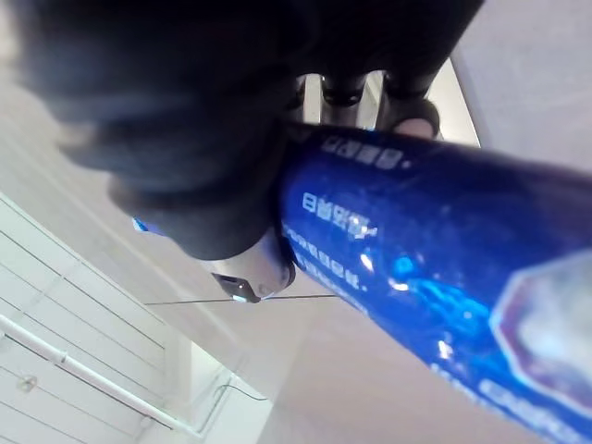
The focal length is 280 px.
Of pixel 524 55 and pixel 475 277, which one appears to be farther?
pixel 524 55

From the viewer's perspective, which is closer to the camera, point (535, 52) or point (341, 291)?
point (341, 291)

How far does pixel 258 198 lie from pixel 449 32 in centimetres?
5.6

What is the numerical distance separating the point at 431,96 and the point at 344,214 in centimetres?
32.1

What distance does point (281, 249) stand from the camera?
0.278 ft

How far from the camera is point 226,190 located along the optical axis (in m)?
0.063

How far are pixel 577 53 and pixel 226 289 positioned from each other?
353 millimetres

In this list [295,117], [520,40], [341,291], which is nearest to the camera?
[341,291]

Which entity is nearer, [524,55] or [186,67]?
[186,67]

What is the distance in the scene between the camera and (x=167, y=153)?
0.053 metres

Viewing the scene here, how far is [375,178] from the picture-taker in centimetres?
6.0

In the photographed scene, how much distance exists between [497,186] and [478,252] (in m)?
0.012

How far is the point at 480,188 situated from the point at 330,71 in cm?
4.6

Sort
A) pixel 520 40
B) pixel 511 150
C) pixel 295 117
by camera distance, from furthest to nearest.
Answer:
pixel 511 150 > pixel 520 40 > pixel 295 117

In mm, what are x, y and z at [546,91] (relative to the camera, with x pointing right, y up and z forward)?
(246, 135, 262)

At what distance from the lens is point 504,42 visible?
9.90 inches

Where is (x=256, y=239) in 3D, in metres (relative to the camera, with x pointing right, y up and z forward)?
(-0.009, -0.002, 0.077)

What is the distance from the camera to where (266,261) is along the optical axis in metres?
0.083

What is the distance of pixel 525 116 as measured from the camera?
0.928 ft

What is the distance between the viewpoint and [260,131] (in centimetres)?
6.1

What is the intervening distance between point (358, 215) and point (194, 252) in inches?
1.81

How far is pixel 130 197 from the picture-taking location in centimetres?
6.3

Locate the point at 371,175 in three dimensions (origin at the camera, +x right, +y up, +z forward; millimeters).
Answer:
(18, 13, 61)
